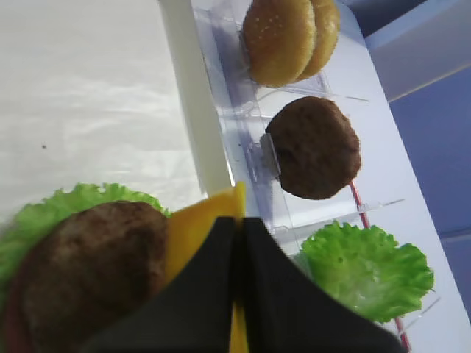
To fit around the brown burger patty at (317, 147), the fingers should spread 7 centimetres.
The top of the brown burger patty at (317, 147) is 9 centimetres above the table.
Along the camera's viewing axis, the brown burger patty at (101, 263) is 17 centimetres out.
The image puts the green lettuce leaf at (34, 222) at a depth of 18 centimetres.
